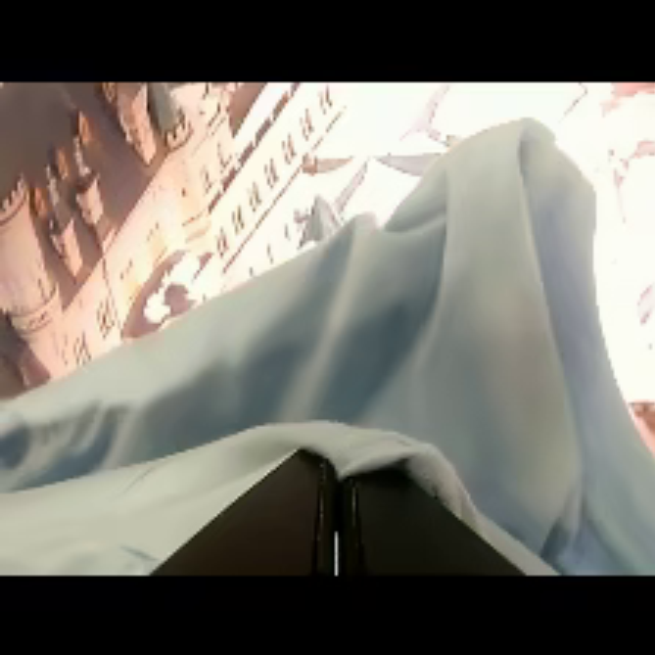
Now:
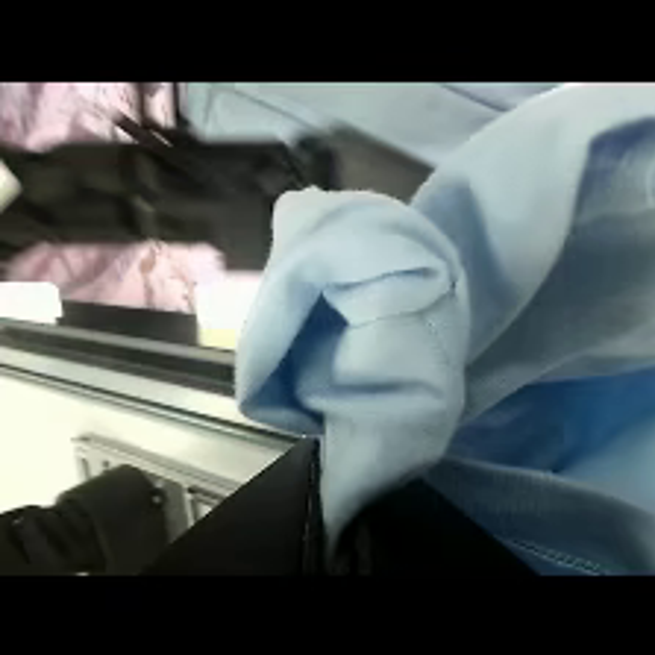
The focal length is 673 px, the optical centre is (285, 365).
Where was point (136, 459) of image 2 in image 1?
out of view
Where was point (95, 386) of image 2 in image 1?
out of view
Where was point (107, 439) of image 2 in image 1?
out of view
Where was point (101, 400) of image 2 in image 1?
out of view
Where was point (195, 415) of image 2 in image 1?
out of view
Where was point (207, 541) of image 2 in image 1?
on the gripper
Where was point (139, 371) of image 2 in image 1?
out of view
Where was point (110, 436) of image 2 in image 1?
out of view
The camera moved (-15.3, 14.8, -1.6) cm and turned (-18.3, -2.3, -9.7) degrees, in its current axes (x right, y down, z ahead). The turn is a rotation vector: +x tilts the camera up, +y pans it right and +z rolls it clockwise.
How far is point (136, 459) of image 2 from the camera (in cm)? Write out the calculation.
Same point in image 1: out of view, so can't triangulate
Depth: about 71.5 cm
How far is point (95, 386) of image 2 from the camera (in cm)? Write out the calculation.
Same point in image 1: out of view, so can't triangulate
Depth: about 74.9 cm
